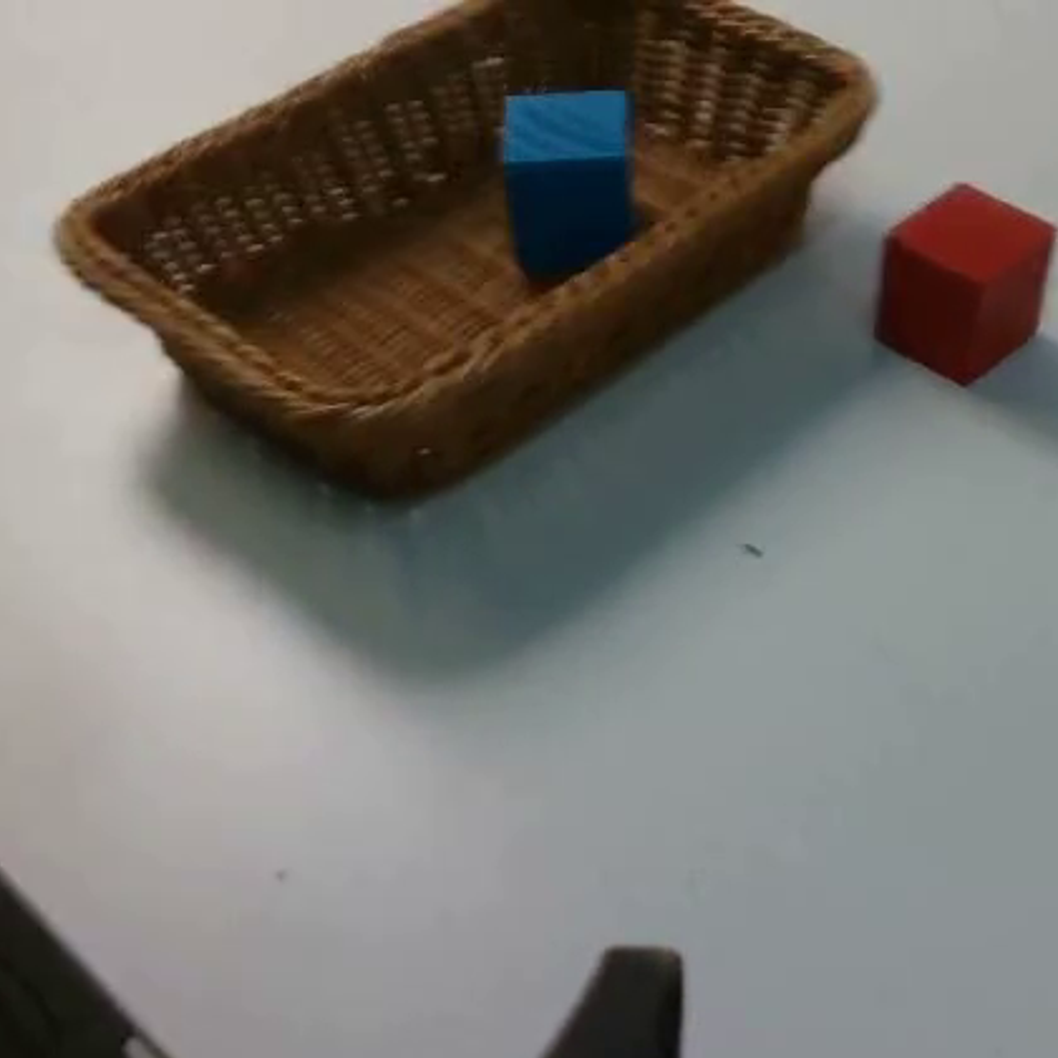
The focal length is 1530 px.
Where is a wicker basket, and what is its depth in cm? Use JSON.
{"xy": [311, 253], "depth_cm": 65.5}
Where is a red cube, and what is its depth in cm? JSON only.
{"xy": [966, 258], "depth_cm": 58.2}
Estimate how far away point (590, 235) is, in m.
0.631
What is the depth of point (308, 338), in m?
0.620
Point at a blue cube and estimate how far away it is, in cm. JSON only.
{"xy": [570, 182], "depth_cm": 61.1}
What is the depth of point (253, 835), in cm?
46.9
